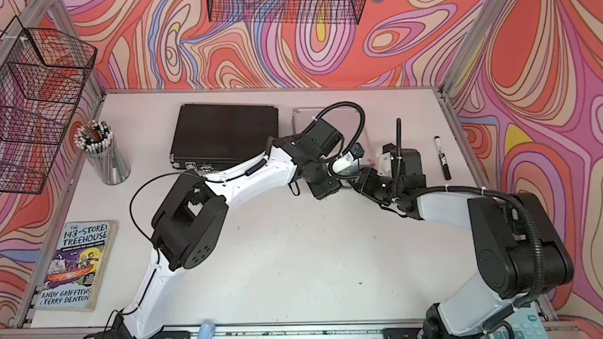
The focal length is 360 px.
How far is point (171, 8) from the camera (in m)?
1.034
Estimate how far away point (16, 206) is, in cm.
84.9
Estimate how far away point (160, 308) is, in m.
0.614
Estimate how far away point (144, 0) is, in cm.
100.7
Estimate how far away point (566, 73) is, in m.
0.777
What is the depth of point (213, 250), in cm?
57.6
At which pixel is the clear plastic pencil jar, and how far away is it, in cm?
(94, 136), 91.1 cm
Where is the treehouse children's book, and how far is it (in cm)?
(81, 260), 83.9 cm
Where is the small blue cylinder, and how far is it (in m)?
(206, 330), 0.741 m
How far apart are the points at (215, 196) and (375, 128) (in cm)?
68.6
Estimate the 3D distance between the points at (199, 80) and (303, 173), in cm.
66.3
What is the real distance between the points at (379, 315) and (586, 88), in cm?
63.7
